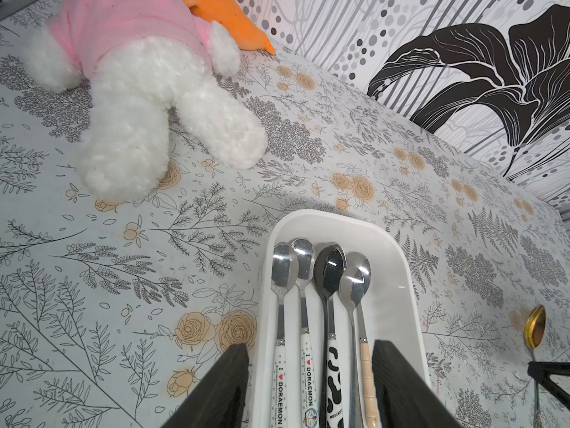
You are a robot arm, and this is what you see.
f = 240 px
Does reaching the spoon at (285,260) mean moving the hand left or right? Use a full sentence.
Aligning the TCP with the spoon at (285,260) requires a shift to the left.

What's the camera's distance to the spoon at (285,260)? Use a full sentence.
The camera's distance to the spoon at (285,260) comes out to 25.5 cm.

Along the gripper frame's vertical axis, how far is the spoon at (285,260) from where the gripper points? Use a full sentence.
The TCP, moving up or down in the gripper's own frame to center on the spoon at (285,260), needs to go 6.8 cm down.

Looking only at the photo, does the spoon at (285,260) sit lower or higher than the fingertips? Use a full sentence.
In the photo, the spoon at (285,260) appears higher than the fingertips.

